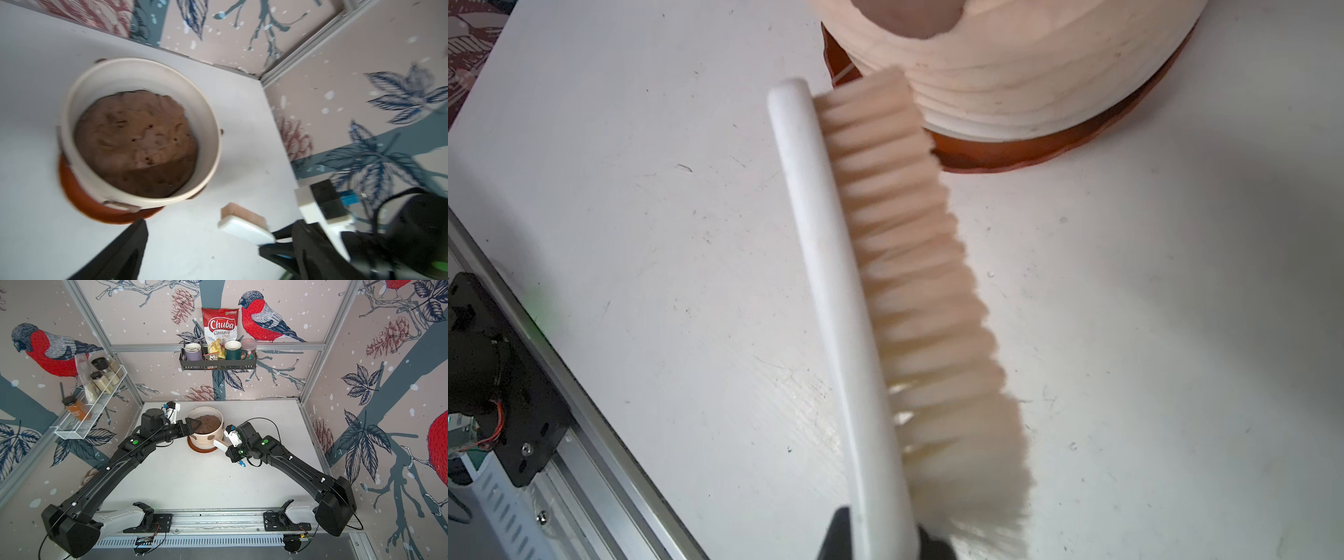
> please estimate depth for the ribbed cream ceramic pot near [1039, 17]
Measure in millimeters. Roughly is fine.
141mm.
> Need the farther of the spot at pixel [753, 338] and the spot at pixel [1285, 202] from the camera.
The spot at pixel [753, 338].
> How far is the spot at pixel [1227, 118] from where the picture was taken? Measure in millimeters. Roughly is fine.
232mm.
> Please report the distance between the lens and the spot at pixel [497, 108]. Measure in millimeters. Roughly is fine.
441mm.
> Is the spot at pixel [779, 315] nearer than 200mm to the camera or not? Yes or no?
No.
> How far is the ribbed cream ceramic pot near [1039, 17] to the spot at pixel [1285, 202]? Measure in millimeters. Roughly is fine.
168mm.
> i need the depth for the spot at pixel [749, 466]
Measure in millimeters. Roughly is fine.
297mm.
